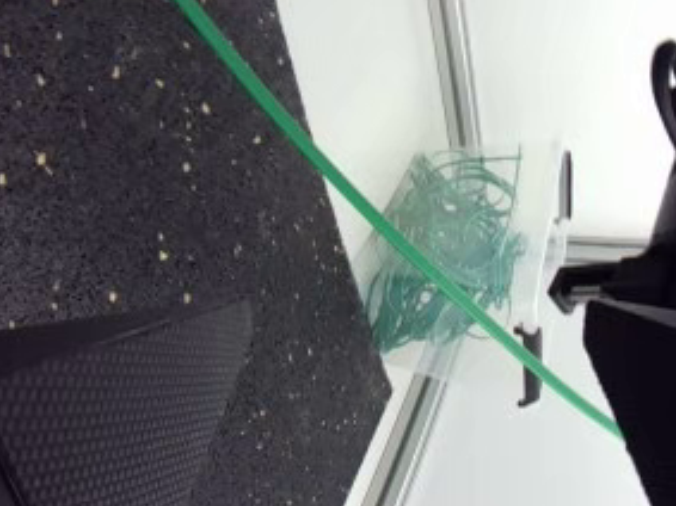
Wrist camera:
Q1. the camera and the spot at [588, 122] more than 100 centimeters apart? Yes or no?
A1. No

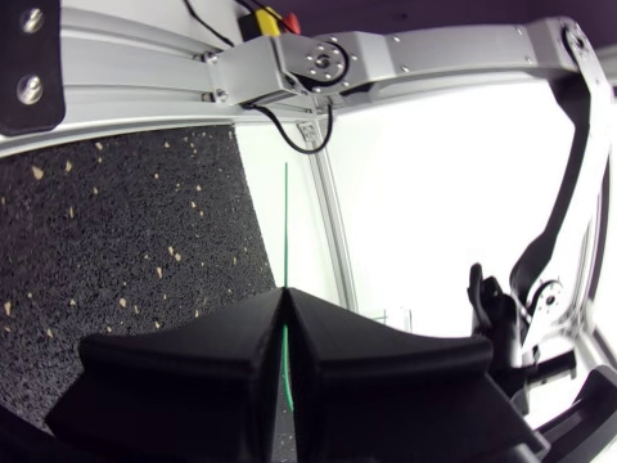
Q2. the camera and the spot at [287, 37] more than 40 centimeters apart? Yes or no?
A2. No

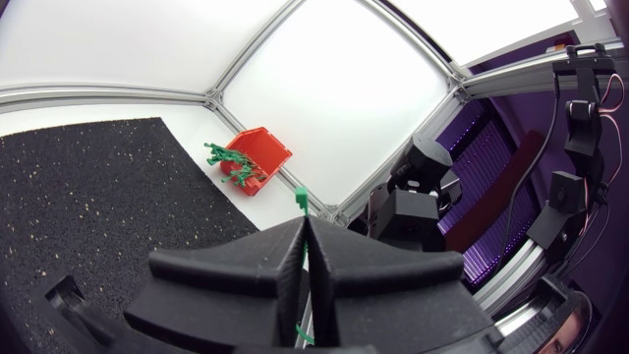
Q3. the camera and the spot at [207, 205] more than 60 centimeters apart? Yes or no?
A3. No

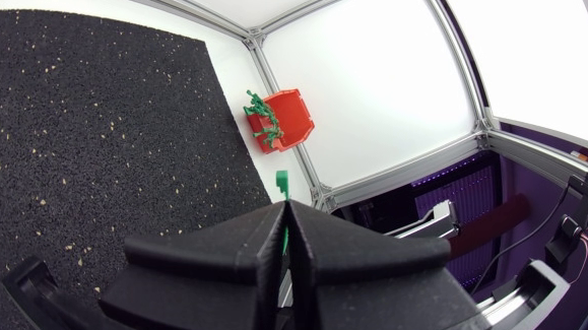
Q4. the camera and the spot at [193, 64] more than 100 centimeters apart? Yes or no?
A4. No

